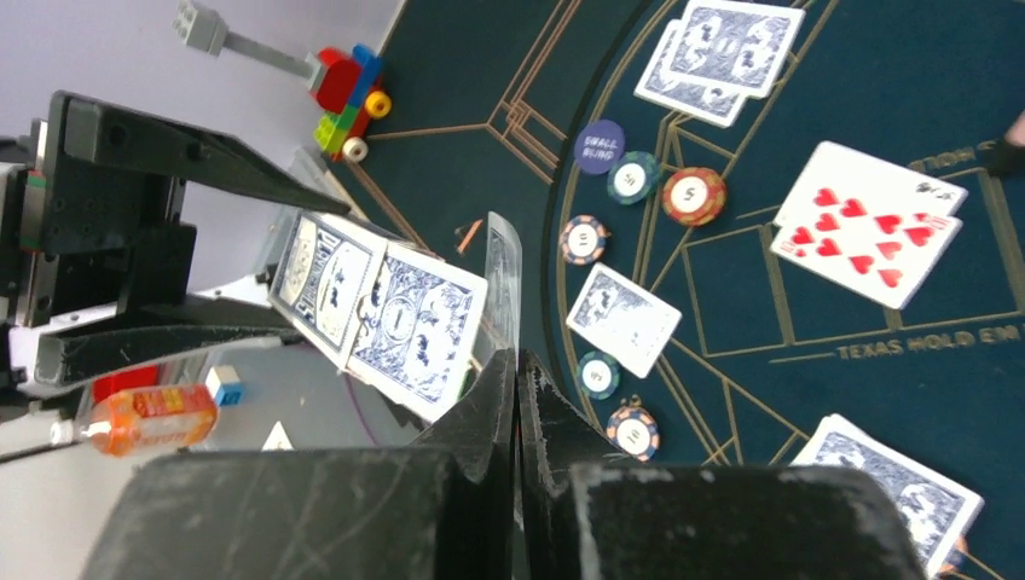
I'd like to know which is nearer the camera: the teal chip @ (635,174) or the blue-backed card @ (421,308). The blue-backed card
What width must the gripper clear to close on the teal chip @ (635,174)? About 4.6cm
